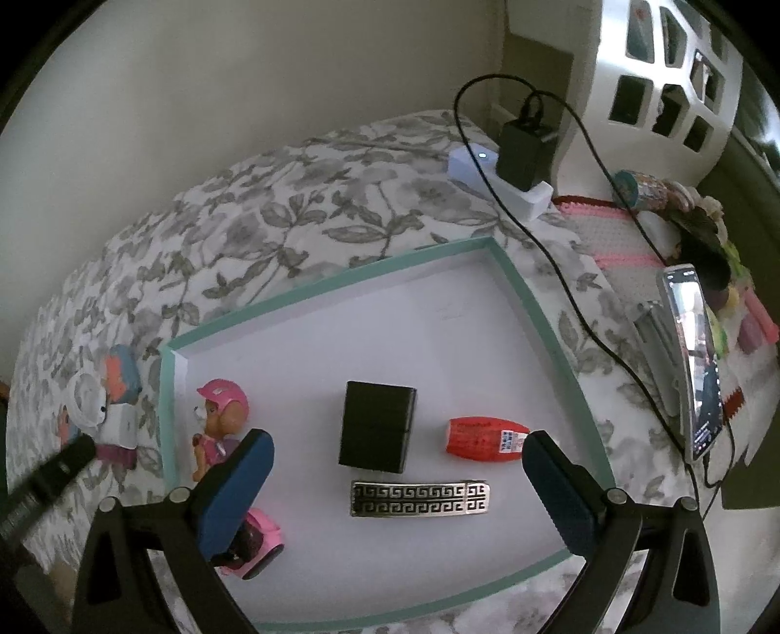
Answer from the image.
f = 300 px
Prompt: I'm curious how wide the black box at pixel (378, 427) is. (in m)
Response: roughly 0.040 m

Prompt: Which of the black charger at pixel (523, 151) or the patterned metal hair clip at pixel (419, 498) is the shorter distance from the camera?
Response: the patterned metal hair clip

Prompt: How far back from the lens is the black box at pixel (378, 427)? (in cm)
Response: roughly 16.7 cm

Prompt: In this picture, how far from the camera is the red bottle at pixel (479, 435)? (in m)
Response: roughly 0.168 m

